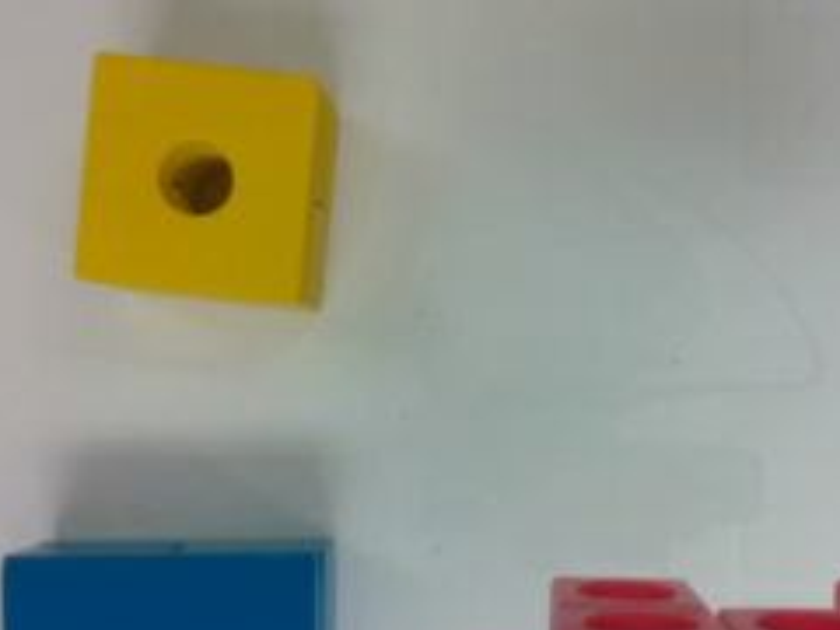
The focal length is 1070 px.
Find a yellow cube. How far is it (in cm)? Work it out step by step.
Location: (208, 180)
Opposite edges: (195, 292), (220, 66)
Size in pixels = √((220 − 195)² + (292 − 66)²) = 227 px
Actual size ≈ 4.9 cm
Distance = focal length × actual size / size in pixels = 1070 × 4.9 / 227 = 23.1 cm
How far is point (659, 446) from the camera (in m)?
0.264
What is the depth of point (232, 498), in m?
0.262
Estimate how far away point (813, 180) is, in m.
0.264
